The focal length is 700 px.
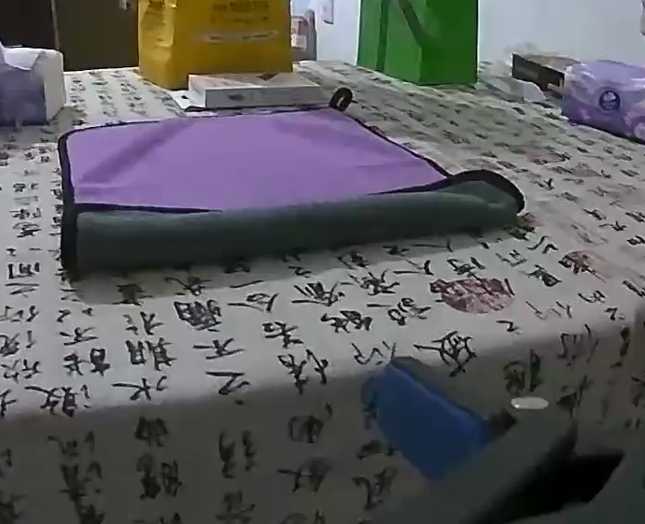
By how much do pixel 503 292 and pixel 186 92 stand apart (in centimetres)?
54.2

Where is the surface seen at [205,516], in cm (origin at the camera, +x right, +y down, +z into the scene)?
(-4.7, 11.3, 29.1)

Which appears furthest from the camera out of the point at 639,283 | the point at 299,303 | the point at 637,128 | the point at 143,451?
the point at 637,128

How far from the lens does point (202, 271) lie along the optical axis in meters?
0.374

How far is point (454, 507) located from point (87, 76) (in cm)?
93.0

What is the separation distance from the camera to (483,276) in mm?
388

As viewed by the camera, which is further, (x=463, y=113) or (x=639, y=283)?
(x=463, y=113)

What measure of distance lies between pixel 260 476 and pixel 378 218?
18.6 cm

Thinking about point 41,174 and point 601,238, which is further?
point 41,174

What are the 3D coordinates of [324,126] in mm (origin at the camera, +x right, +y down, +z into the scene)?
(3, -123, 637)

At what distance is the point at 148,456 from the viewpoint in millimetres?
270

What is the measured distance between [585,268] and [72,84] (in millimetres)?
688

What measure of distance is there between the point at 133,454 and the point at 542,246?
0.281m

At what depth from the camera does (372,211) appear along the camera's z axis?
1.387 ft

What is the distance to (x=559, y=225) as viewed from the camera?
461mm

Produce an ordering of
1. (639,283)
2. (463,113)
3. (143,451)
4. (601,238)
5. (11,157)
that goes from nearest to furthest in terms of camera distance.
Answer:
(143,451)
(639,283)
(601,238)
(11,157)
(463,113)

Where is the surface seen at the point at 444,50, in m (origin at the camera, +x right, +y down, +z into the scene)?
(0.170, -0.273, 0.892)

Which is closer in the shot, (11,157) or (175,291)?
(175,291)

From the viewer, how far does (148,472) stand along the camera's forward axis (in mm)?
273

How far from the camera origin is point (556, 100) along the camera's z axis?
0.859 metres

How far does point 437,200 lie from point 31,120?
1.390ft

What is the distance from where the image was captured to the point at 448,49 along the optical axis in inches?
35.21

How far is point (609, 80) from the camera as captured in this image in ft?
2.267
